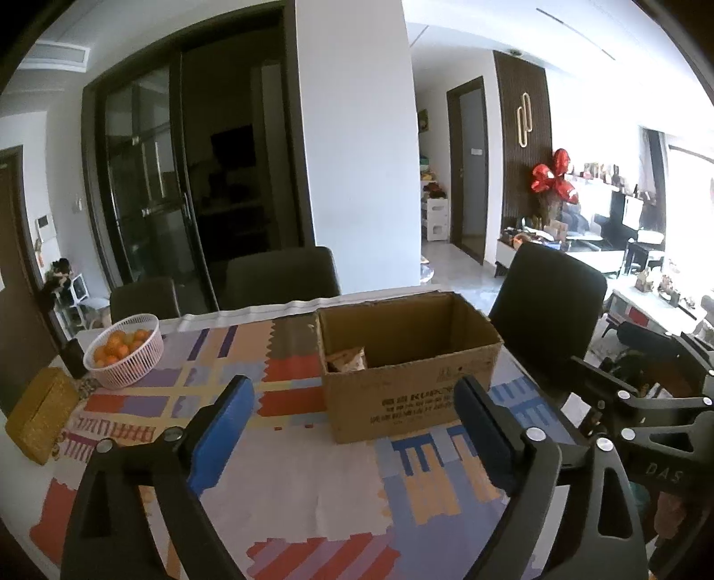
[request] I'm trying to figure out if the tan crinkly snack bag @ [346, 359] or the open brown cardboard box @ [408, 393] is closer to the camera. Which?
(A) the tan crinkly snack bag
(B) the open brown cardboard box
[reply] B
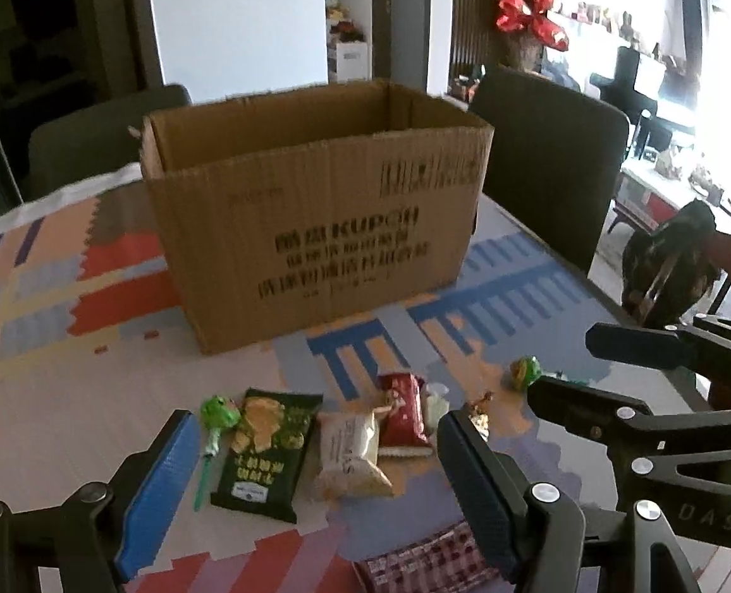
[request] I'm trying to figure out if the point at [360, 55] or the patterned tablecloth @ [6, 390] is closer to the camera. Which?
(A) the patterned tablecloth @ [6, 390]
(B) the point at [360, 55]
[reply] A
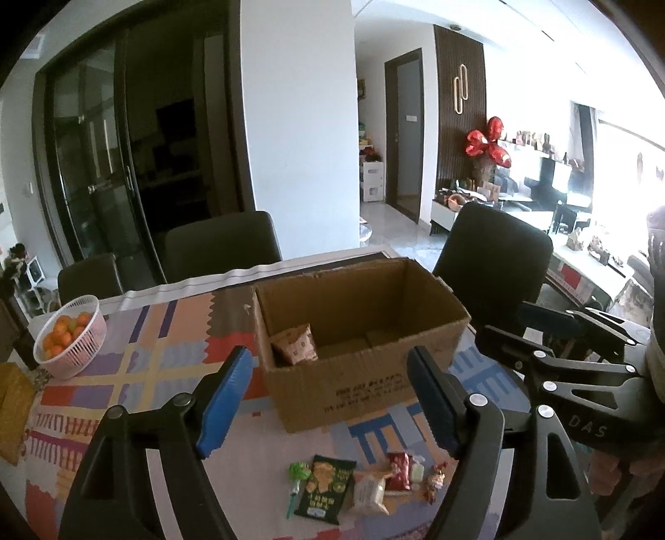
[request] I'm trying to figure out if the pale packet @ [372, 492] or the table @ [187, 339] is closer to the camera. Which?
(A) the table
(B) the pale packet
[reply] B
